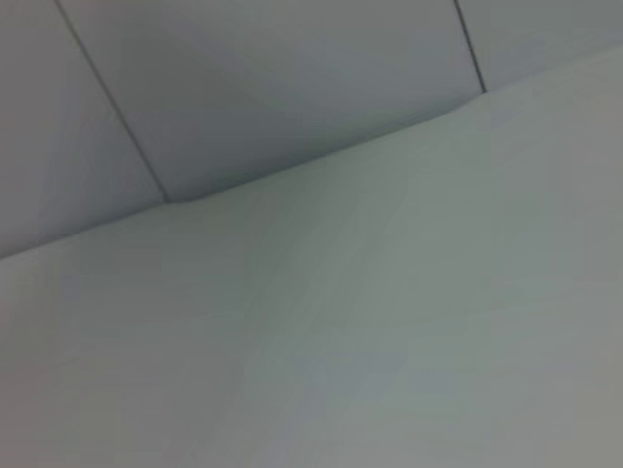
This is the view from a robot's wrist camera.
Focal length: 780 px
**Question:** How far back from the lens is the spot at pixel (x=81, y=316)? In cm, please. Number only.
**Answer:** 75.3

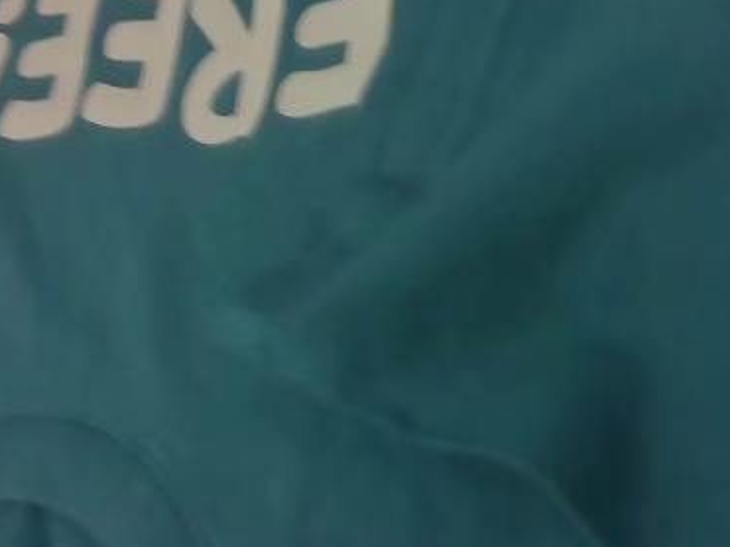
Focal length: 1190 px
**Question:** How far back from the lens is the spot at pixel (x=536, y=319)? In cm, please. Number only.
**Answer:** 24.7

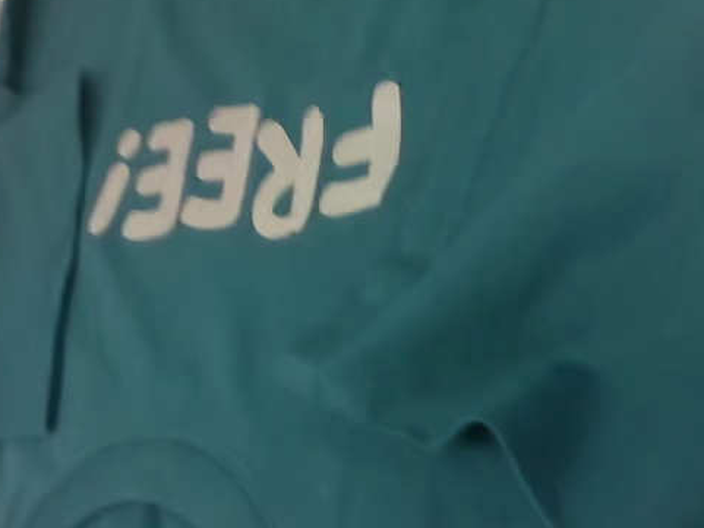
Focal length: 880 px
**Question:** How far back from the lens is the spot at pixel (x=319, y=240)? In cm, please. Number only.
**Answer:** 31.8

